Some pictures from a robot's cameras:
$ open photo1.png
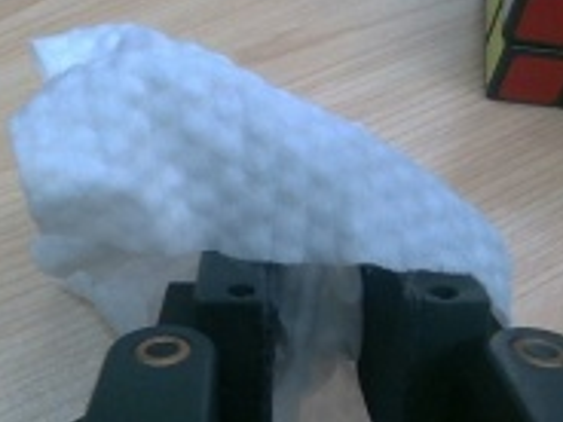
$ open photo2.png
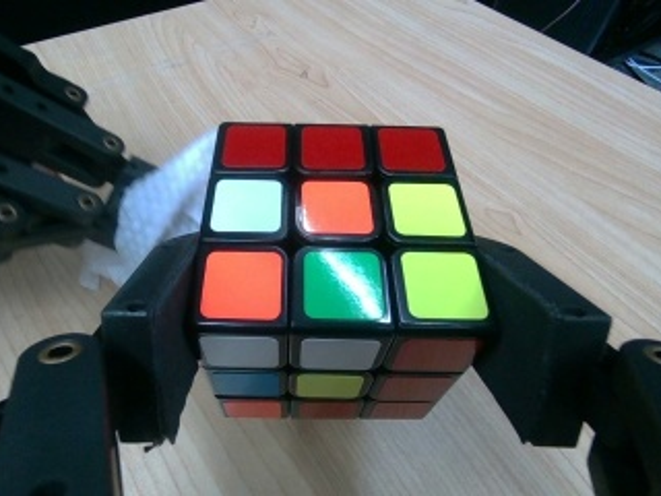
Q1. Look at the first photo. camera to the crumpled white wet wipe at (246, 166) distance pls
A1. 86 mm

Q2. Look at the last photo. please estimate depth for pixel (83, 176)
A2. 148 mm

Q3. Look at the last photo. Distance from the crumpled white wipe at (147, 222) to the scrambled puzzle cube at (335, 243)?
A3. 79 mm

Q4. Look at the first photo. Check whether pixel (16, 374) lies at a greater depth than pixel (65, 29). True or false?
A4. false

